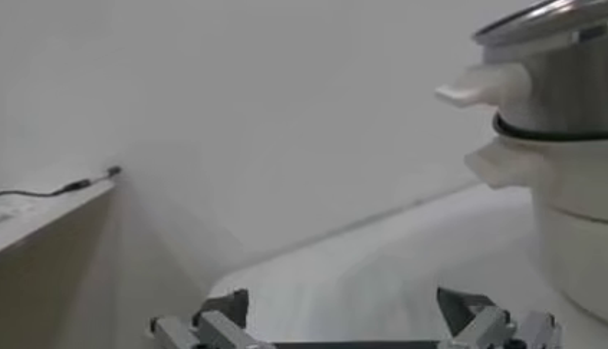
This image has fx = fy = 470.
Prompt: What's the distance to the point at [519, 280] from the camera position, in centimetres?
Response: 41.9 centimetres

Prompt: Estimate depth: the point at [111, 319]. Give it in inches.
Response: 32.1 inches

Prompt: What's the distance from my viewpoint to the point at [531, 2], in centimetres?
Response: 62.4 centimetres

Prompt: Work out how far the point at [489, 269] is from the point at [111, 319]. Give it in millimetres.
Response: 645 millimetres

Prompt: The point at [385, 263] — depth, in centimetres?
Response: 56.5 centimetres

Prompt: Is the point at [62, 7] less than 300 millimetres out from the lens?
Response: nope

